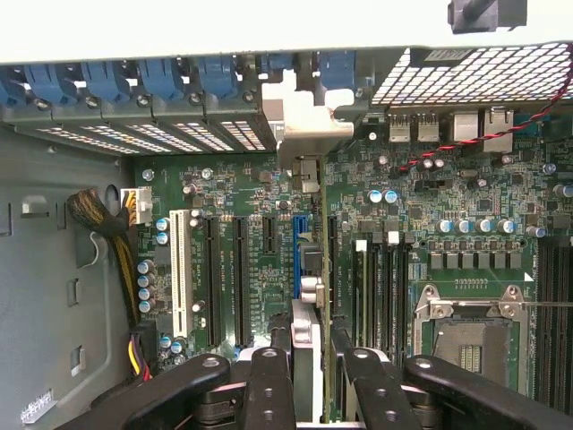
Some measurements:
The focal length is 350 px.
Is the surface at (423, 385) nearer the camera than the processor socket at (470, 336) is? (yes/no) Yes.
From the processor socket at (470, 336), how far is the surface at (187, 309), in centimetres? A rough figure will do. Looks like 19 cm.
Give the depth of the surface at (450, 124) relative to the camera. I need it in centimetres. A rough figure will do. Roughly 21 cm.
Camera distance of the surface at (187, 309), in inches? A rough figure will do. Around 9 in.
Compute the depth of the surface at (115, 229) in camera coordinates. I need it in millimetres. That's 192 mm.
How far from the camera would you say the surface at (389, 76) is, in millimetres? 155 mm.
